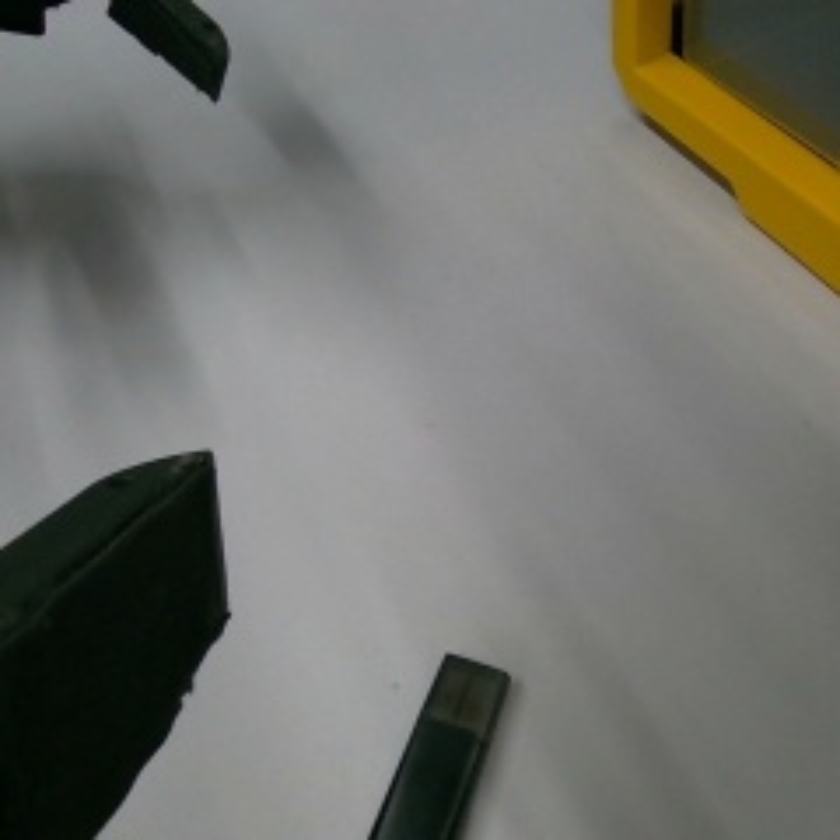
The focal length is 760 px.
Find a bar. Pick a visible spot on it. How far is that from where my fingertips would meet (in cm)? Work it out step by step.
Where the fingertips would meet: at (576, 478), depth: about 11.2 cm
Bar: at (442, 750), depth: about 16.1 cm
Forward = object depth - fingertip depth = 16.1 - 11.2 = 4.9 cm
Right of the fingertips: about -2.4 cm
Down from the fingertips: about 6.1 cm
Total distance = sqrt(forward^2 + right^2 + down^2) = sqrt(4.9^2 + (-2.4)^2 + 6.1^2) = 8.2 cm
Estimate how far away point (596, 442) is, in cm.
20.8
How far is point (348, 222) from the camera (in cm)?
27.2
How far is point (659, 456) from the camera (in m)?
0.203
